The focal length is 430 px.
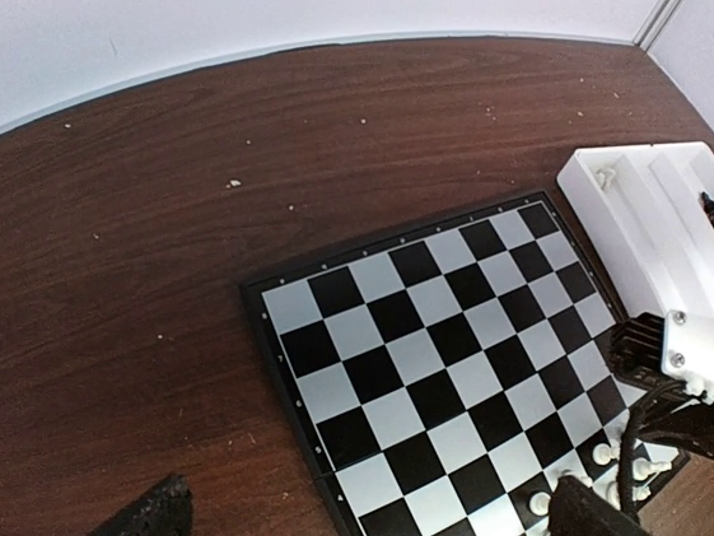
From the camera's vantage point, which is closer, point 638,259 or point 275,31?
point 638,259

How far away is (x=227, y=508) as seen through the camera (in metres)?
0.236

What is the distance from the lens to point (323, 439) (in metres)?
0.250

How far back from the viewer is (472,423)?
0.865 feet

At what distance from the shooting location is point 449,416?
265 millimetres

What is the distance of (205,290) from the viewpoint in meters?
0.302

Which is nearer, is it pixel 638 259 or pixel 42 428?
pixel 42 428

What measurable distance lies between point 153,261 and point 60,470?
0.173m

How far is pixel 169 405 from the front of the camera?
0.858 feet

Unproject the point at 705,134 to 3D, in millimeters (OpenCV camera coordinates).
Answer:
(562, -223, 512)

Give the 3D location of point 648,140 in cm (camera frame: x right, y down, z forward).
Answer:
(38.6, -17.4, 46.3)

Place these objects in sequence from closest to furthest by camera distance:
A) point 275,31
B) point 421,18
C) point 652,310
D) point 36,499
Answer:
point 36,499, point 652,310, point 275,31, point 421,18

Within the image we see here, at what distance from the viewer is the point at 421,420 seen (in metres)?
0.262

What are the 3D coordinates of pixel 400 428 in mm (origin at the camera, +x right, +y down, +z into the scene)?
(27, 102, 258)

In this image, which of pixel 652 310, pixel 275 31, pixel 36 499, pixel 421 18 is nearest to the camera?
pixel 36 499

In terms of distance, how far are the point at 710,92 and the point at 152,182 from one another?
0.875 meters

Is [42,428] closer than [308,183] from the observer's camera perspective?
Yes

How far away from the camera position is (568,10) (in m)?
0.540

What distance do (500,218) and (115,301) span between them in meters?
0.316

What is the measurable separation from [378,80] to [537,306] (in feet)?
0.934

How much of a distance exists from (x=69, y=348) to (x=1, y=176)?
222mm

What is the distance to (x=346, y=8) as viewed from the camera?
1.465ft

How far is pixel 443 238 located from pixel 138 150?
0.287 meters
